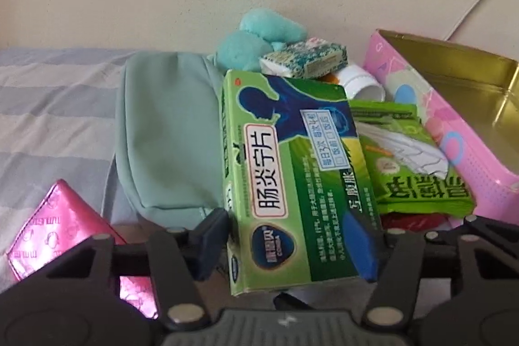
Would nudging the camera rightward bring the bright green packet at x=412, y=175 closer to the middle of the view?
yes

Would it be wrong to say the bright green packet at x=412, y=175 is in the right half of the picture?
no

